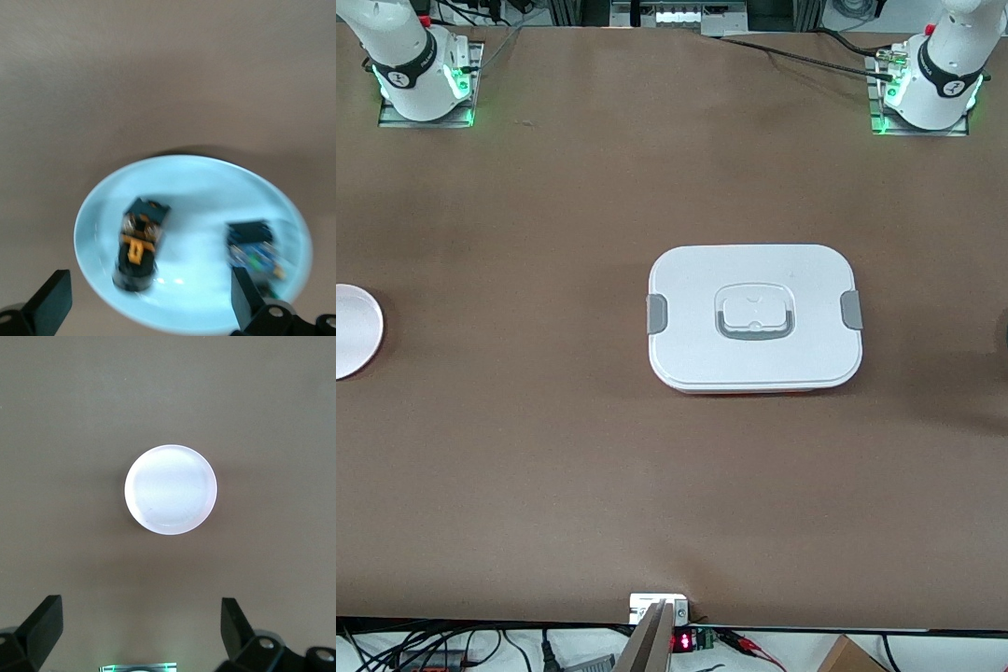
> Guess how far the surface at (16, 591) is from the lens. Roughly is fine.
60 cm
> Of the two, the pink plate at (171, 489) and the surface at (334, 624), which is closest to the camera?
the pink plate at (171, 489)
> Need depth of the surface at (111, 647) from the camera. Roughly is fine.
65 cm
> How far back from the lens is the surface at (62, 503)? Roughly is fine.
55 cm
